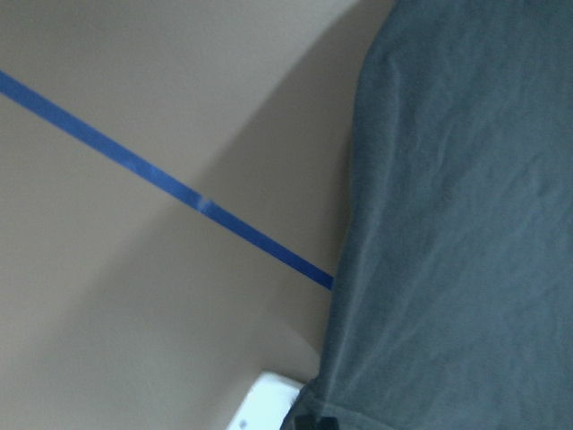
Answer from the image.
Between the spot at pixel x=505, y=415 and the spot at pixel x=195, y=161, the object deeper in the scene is the spot at pixel x=505, y=415.
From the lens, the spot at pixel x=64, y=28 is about 8 inches away.
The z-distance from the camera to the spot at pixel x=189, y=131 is 10 inches.
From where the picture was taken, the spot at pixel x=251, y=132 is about 10 inches away.
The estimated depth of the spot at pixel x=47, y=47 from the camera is 8 inches.
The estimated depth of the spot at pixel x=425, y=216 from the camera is 12 inches.
